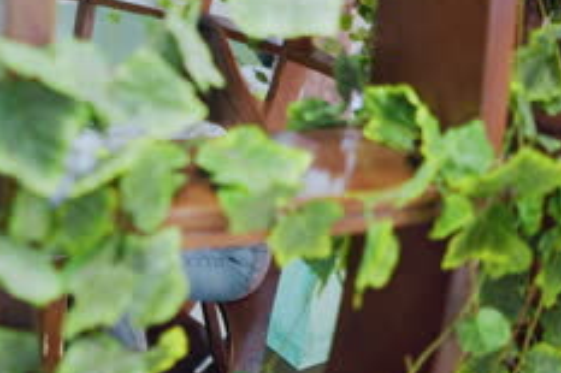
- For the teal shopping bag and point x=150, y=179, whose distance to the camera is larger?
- the teal shopping bag
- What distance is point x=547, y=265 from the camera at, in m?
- 1.48 metres
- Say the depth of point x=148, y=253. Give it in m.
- 1.29 metres
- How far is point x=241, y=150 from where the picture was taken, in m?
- 1.32 metres
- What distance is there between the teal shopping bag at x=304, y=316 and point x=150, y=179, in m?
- 1.75 metres
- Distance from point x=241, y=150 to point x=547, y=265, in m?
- 0.40 metres
